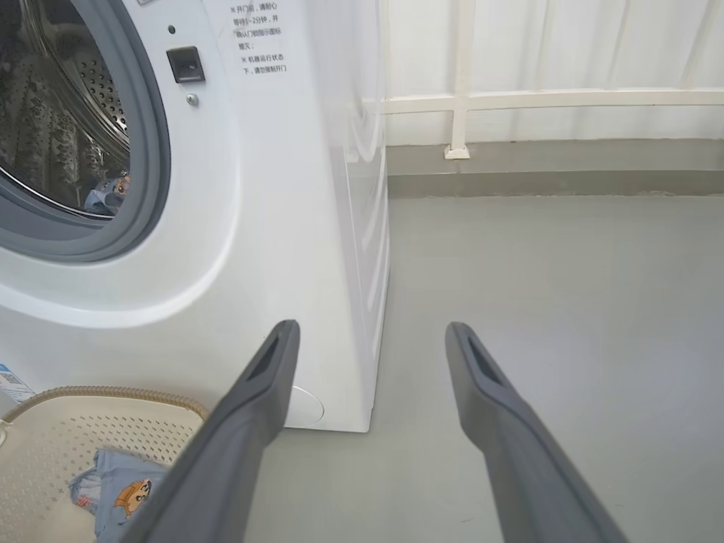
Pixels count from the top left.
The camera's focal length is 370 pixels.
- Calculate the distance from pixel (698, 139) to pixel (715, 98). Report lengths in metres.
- 0.151 meters.
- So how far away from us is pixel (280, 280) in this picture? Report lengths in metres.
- 0.336 meters.
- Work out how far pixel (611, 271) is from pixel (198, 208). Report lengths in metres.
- 0.749 meters.
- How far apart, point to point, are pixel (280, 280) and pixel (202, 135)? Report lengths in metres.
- 0.134 meters.
